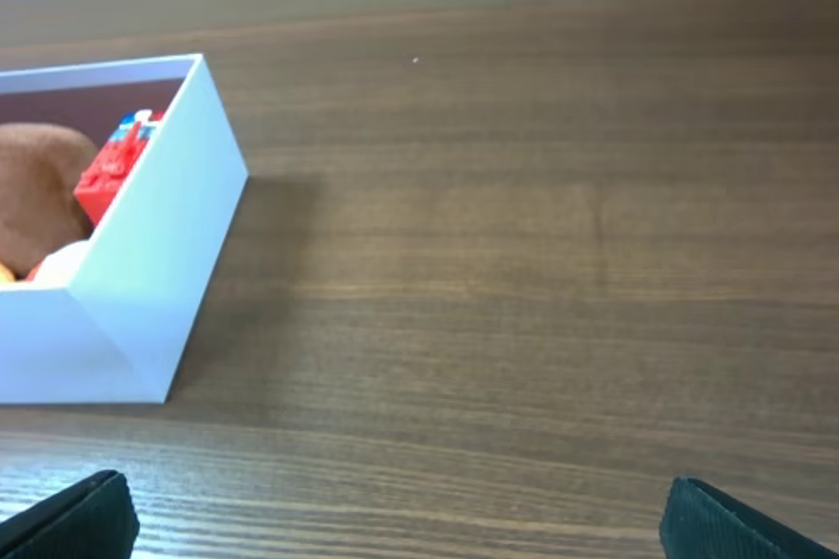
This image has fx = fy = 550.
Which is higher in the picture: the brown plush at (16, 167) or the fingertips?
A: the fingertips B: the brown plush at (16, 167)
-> B: the brown plush at (16, 167)
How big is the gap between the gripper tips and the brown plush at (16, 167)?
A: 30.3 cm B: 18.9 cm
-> A: 30.3 cm
